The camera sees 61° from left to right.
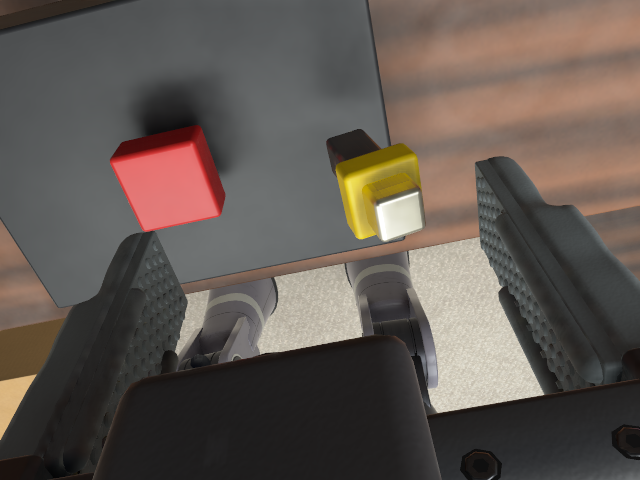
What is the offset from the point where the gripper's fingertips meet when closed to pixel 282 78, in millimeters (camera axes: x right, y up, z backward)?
(-15, 63, -55)

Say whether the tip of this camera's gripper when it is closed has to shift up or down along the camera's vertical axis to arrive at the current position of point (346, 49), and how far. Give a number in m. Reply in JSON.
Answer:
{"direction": "up", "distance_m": 0.072}

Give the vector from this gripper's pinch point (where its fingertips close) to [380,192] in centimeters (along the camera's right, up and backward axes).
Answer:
(1.7, 1.3, 0.2)

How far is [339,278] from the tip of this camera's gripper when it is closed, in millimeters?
1151

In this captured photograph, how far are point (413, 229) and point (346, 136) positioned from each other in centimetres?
5.2

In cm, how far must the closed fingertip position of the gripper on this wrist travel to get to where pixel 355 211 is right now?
1.5

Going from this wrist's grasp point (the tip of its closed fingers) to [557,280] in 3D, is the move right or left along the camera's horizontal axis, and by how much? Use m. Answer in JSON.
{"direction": "right", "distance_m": 0.045}

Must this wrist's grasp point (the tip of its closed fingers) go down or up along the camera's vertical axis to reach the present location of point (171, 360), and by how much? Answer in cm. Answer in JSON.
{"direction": "down", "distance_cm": 3.3}

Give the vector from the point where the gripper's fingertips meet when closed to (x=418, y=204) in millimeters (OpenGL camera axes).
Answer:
(28, 9, 2)

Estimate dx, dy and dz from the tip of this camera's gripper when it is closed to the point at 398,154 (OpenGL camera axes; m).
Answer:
(0.024, 0.025, -0.005)

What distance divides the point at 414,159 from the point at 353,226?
0.028m

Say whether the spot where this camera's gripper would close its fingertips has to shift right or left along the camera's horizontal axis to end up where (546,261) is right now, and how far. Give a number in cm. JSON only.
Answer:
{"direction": "right", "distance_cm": 4.5}

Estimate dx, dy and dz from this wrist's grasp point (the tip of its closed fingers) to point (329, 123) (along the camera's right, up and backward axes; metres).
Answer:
(0.004, 0.047, -0.066)

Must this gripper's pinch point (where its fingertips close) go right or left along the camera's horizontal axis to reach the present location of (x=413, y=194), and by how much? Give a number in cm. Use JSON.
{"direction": "right", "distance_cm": 2.7}

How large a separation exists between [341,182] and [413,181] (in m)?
0.022

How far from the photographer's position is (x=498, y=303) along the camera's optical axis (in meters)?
1.364

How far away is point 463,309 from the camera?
1.371 m

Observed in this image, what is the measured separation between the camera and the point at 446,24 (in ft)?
0.920

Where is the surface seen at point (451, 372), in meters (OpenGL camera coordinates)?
(0.365, -0.368, -1.498)

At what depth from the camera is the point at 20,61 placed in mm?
207
